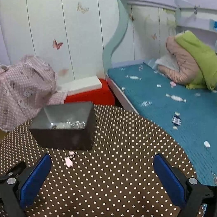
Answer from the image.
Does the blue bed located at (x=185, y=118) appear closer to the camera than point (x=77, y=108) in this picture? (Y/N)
N

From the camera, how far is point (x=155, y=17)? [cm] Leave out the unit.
129.2

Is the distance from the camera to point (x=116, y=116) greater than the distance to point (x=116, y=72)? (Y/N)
N

